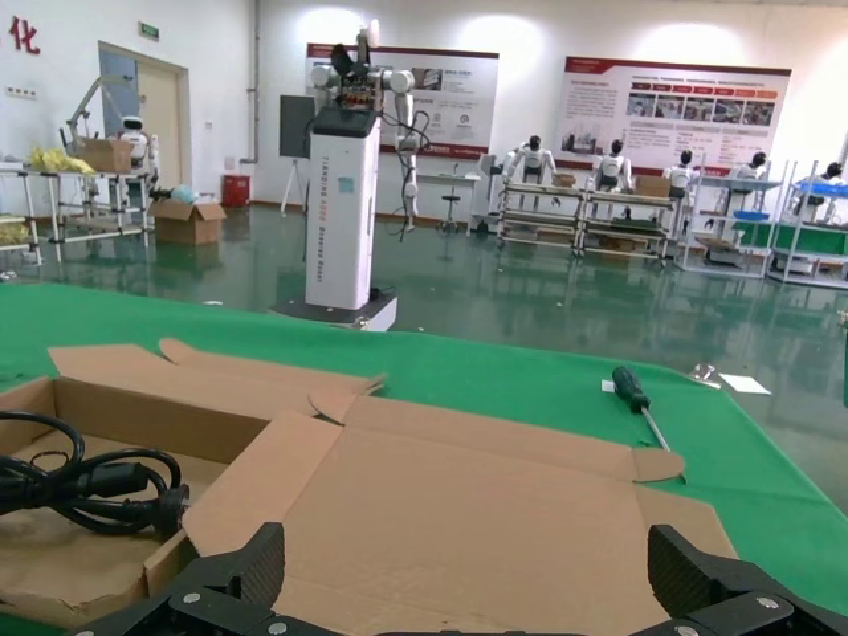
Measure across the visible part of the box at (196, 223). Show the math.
Physical size ≈ 60.1 cm
Edge pixels: (157, 220), (220, 225)
Apparent size = sqrt((220 - 157)^2 + (225 - 220)^2) = 63 px
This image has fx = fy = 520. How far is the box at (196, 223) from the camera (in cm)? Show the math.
Distance = focal length * physical size / apparent size = 520 * 60.1 / 63 = 496.1 cm
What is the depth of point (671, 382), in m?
0.736
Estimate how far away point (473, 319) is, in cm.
357.6
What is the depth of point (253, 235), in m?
5.573
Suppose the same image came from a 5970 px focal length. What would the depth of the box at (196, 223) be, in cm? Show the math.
Distance = focal length * physical size / apparent size = 5970 * 60.1 / 63 = 5695.2 cm
